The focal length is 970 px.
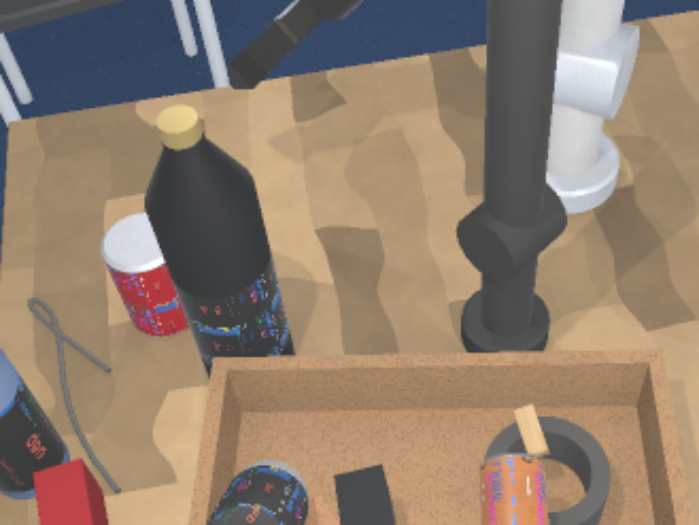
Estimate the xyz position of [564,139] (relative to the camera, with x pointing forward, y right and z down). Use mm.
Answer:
(996, 222, -127)

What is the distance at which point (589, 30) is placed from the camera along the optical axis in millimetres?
899

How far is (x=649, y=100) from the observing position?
1.152 m

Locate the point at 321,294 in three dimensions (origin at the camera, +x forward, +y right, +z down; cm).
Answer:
(100.6, -2.8, 3.4)

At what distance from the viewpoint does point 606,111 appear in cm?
93.4

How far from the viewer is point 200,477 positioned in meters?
0.798

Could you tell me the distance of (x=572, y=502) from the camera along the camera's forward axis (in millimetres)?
827

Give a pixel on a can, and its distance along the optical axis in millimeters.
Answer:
(143, 277), 912 millimeters

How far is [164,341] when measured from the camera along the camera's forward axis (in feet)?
3.233

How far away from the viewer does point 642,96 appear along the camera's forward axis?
1158mm

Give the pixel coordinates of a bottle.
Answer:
(215,245)

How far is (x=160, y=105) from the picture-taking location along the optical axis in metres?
1.217
